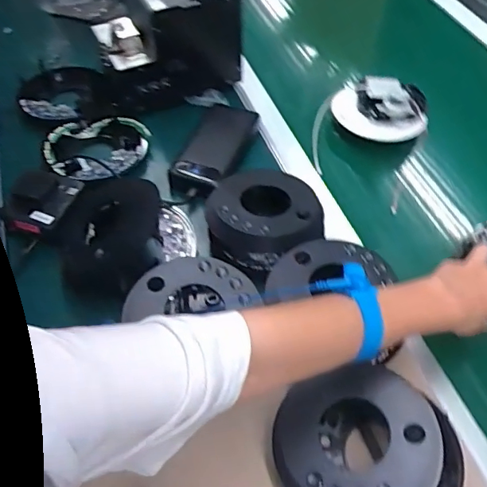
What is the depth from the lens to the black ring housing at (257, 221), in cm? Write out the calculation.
Opposite edges: (205, 215), (323, 215)
Real size across the view ≈ 13.2 cm
Apparent size = 323 - 205 = 118 px
Focal length ≈ 510 px
Distance = focal length * real size / apparent size = 510 * 13.2 / 118 = 57.1 cm
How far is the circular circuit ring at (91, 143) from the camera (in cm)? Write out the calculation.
Opposite edges: (42, 157), (149, 143)
Real size across the view ≈ 13.8 cm
Apparent size = sqrt((149 - 42)^2 + (157 - 143)^2) = 108 px
Distance = focal length * real size / apparent size = 510 * 13.8 / 108 = 65.2 cm
